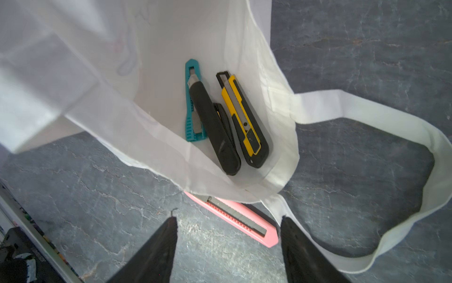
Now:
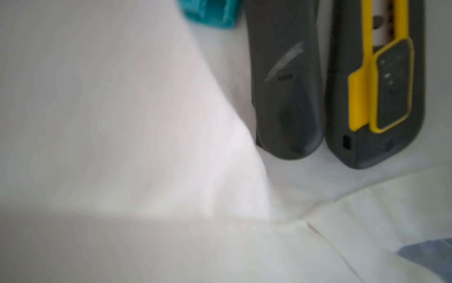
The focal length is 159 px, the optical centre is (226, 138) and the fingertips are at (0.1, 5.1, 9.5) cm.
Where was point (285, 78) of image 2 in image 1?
[223, 151]
